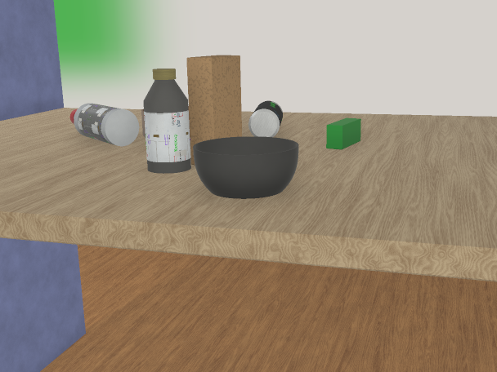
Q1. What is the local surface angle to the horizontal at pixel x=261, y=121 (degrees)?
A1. 90 deg

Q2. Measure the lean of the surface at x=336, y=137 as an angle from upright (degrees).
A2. 0 deg

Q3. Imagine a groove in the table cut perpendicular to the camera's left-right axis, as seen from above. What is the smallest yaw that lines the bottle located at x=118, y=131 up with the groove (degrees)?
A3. 37 deg

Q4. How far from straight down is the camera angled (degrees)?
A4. 76 deg

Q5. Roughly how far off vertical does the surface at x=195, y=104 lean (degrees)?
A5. 0 deg

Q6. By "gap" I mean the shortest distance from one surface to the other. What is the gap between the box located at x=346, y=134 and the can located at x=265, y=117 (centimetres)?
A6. 10 cm

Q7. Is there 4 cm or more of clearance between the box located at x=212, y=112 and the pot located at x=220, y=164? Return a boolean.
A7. True

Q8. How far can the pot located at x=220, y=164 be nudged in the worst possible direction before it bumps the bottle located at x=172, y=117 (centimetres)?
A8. 7 cm

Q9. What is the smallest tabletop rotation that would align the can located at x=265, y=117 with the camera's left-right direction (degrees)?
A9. 84 deg

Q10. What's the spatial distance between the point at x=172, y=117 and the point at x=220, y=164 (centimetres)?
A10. 17 cm

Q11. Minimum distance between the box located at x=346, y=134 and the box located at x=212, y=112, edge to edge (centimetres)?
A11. 14 cm

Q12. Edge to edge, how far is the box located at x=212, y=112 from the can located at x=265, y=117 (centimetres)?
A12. 13 cm

